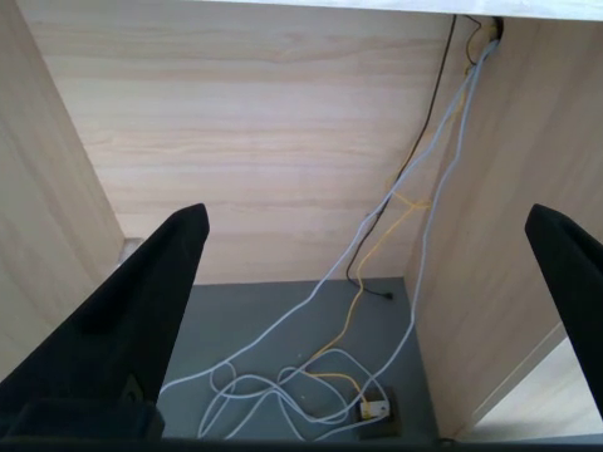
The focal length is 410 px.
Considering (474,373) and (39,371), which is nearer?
(39,371)

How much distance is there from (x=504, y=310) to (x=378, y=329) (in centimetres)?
44.5

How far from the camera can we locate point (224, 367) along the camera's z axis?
1.014m

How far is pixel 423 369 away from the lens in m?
1.002

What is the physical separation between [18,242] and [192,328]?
1.654 ft

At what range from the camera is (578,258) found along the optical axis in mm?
100

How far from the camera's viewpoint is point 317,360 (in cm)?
101.6

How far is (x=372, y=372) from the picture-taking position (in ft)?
3.274

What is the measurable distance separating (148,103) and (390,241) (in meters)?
0.615

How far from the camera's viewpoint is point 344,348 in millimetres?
1032

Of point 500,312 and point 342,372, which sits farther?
point 342,372

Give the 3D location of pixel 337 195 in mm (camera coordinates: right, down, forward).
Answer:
(82, -65, 941)

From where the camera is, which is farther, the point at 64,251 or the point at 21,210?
the point at 64,251

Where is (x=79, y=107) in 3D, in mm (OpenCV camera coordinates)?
(-374, -201, 774)

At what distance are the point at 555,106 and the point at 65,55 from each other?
723 millimetres

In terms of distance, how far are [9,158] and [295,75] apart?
0.438 m

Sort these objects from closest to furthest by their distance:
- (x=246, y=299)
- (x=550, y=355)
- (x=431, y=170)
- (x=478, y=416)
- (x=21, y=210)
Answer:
(x=550, y=355) < (x=21, y=210) < (x=478, y=416) < (x=431, y=170) < (x=246, y=299)

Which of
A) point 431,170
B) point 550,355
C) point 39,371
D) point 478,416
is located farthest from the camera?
point 431,170

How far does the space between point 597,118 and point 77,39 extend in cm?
73.0

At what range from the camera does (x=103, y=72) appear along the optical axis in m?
0.730

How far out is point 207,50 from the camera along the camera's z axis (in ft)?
2.326

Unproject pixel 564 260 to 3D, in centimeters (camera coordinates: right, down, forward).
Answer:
(6.9, 0.9, 10.5)

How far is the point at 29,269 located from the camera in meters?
0.665
